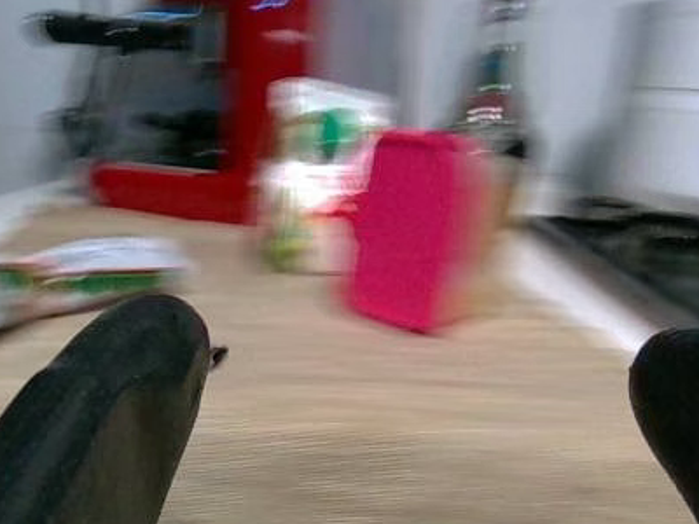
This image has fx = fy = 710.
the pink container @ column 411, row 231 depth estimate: 32 centimeters
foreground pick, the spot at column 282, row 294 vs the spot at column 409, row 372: the spot at column 409, row 372
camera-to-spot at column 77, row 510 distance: 6 centimeters
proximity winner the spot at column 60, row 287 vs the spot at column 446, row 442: the spot at column 446, row 442
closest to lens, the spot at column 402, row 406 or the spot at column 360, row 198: the spot at column 402, row 406
